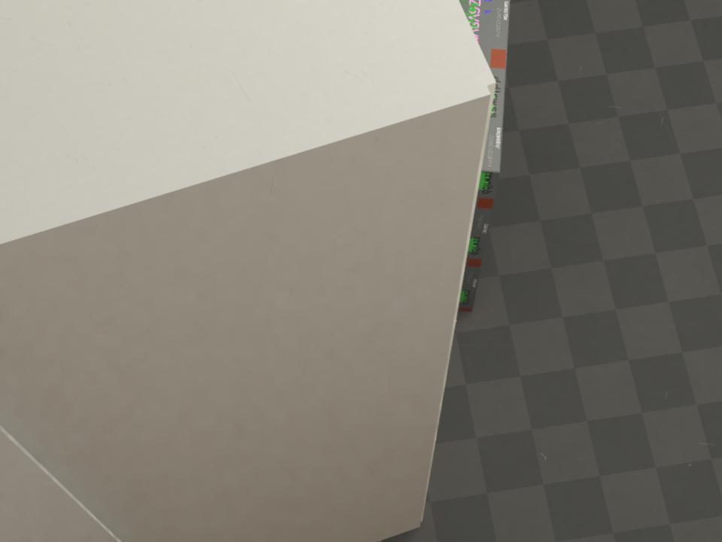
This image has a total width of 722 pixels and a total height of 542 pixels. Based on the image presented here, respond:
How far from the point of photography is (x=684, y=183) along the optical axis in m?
1.182

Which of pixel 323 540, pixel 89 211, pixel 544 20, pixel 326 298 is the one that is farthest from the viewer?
pixel 544 20

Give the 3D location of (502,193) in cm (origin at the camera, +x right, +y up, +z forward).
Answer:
(13.9, 7.6, 118.0)

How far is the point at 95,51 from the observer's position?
1.328 feet

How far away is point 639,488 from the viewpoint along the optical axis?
3.486 feet

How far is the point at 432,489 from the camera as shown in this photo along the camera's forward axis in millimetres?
1064

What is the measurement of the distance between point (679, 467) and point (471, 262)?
0.878 feet

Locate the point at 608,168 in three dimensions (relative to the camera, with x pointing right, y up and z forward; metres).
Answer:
(0.246, 0.102, 1.190)

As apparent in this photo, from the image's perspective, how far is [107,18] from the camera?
1.345ft

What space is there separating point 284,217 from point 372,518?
568 mm

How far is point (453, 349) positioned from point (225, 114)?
74.4 centimetres

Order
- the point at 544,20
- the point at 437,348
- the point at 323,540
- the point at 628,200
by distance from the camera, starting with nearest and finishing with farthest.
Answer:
the point at 437,348 → the point at 323,540 → the point at 628,200 → the point at 544,20

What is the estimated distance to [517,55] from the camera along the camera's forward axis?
48.97 inches

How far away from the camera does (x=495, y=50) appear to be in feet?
3.004

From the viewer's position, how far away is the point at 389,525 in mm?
997

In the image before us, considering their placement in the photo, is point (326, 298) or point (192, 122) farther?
point (326, 298)

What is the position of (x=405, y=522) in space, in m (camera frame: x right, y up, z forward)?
(0.038, -0.212, 1.009)

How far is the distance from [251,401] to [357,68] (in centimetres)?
24.1

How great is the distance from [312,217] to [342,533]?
0.577 metres

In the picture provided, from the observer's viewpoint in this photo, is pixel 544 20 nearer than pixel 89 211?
No

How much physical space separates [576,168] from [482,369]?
23.3cm

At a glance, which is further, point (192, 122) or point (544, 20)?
point (544, 20)

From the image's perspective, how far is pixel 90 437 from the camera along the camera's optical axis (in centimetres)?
56.3
